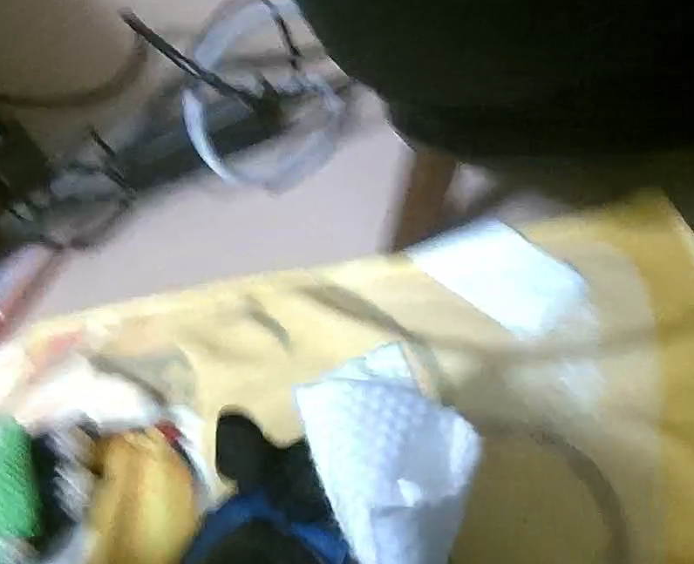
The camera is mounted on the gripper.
Q1. How far does the white tissue seen at 398,470 lie from the point of view of this shot?
A1. 12.3 centimetres.

Q2. How far off is the point at 554,23 from whoever took this picture?
A2. 15.2 centimetres.

Q3. What's the length of the vector from the point at 50,521 to the white tissue seen at 398,470?
A3. 18.4 centimetres.

Q4. Which object, the point at 656,539 or the point at 50,521, has more distance to the camera?
A4. The point at 50,521.

Q5. Please tell me the depth of the point at 618,533 as seen from the camera.
A5. 15.5 centimetres.

